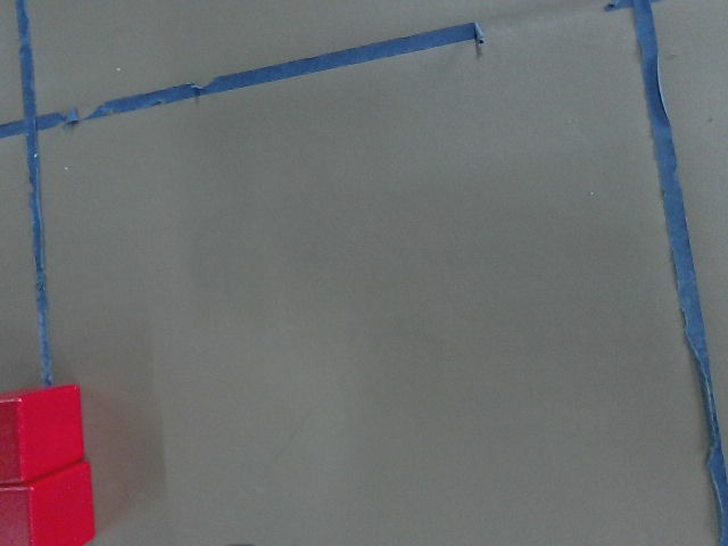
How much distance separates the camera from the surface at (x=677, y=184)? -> 287 mm
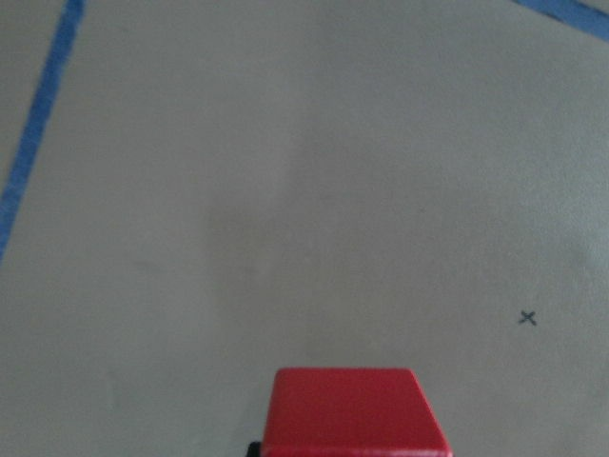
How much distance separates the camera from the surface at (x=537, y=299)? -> 194 mm
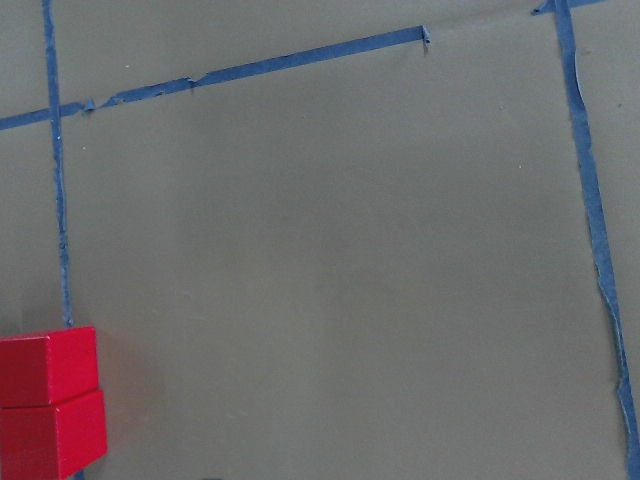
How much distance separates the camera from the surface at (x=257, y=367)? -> 342 mm
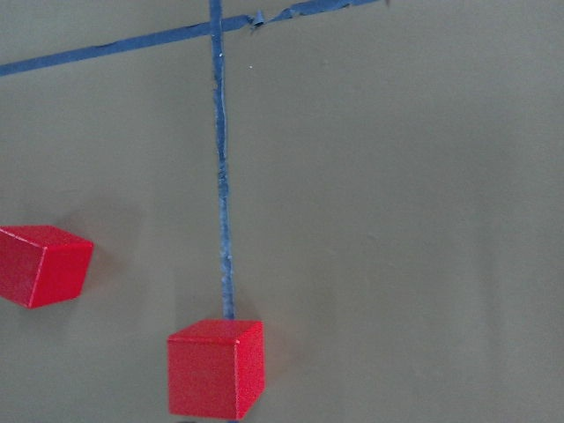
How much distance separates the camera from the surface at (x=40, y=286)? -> 294 mm
